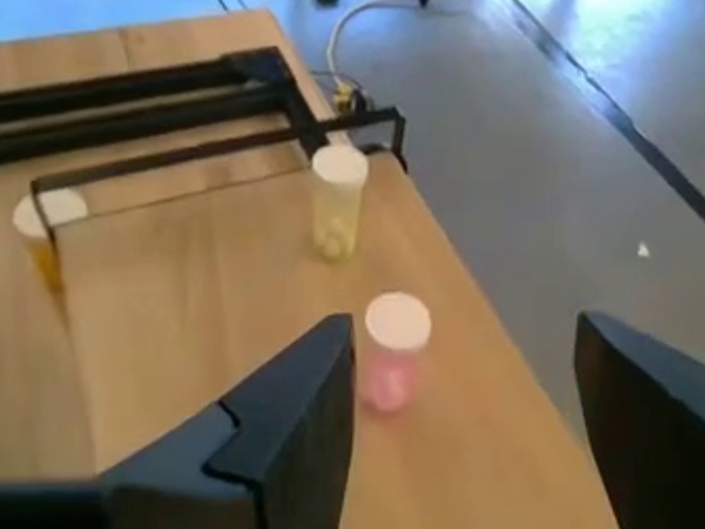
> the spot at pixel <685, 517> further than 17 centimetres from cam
No
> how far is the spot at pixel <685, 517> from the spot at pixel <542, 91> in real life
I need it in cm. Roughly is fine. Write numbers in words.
Two hundred twenty-three centimetres
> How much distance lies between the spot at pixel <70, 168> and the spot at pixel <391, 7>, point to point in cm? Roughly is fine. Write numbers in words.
Two hundred one centimetres
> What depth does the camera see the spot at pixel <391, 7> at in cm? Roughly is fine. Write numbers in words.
Two hundred thirty-nine centimetres
